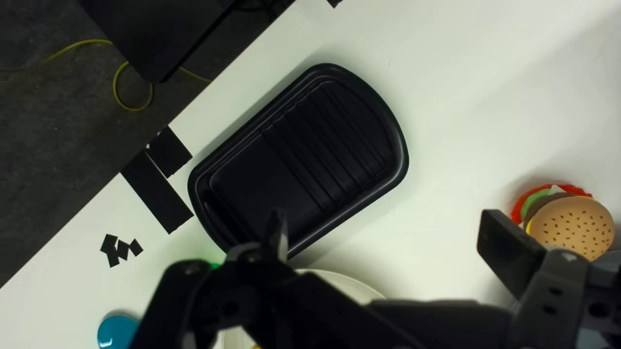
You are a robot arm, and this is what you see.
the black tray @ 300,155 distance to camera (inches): 16.2
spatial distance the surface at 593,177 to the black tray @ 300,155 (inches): 11.9
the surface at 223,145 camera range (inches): 15.8
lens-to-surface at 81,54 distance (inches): 52.6
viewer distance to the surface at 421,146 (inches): 15.2
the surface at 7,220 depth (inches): 62.3
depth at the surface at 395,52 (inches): 14.6
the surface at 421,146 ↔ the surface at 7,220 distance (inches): 75.2
